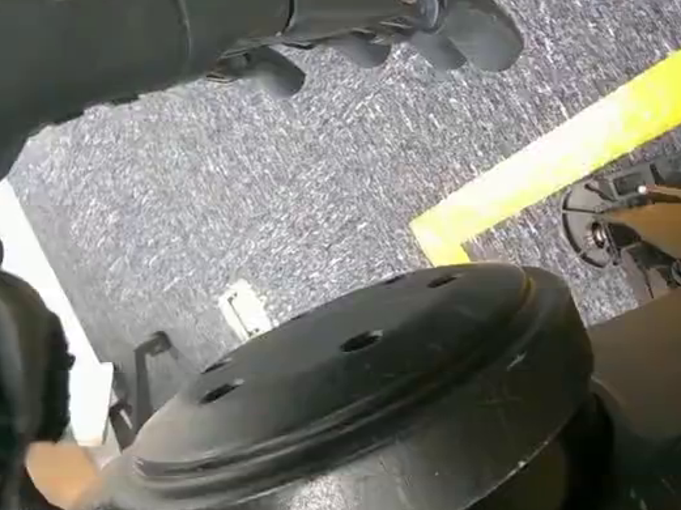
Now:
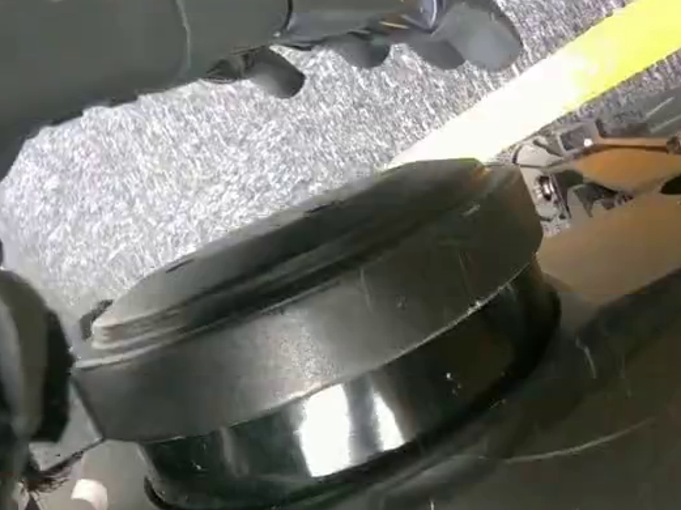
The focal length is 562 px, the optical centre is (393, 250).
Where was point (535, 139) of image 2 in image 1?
[586, 183]
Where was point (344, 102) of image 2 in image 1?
[392, 144]
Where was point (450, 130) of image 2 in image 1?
[498, 172]
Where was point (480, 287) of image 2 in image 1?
[524, 443]
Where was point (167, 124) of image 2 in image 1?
[221, 164]
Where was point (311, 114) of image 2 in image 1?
[360, 155]
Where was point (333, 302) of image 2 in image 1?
[367, 473]
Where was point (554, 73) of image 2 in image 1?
[606, 116]
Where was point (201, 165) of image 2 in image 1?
[252, 203]
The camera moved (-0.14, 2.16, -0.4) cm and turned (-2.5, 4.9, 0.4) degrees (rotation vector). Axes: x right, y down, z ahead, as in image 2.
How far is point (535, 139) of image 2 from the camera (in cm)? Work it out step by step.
Same point in image 1: (586, 183)
Lens distortion: small
Corrected for the turn = (586, 183) rotated by (2.5, -4.9, -0.4) degrees = (534, 159)
Disparity in y = 159 − 139 = 20 px
Pixels from centre = 159 − 250 = -91 px
Depth = (focal length × move down − pixels from centre × move ahead) / disparity = (562 × 2.16 − (-91) × (-0.4)) / 20 = (1213.92 − 36.4) / 20 = 1177.52 / 20 = 58.9 cm
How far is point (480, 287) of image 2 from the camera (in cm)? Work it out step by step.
Same point in image 1: (524, 443)
Lens distortion: small
Corrected for the turn = (524, 443) rotated by (2.5, -4.9, -0.4) degrees = (474, 412)
Disparity in y = 412 − 287 = 125 px
Pixels from centre = 412 − 250 = 162 px
Depth = (focal length × move down − pixels from centre × move ahead) / disparity = (562 × 2.16 − 162 × (-0.4)) / 125 = (1213.92 − (-64.8)) / 125 = 1278.72 / 125 = 10.2 cm
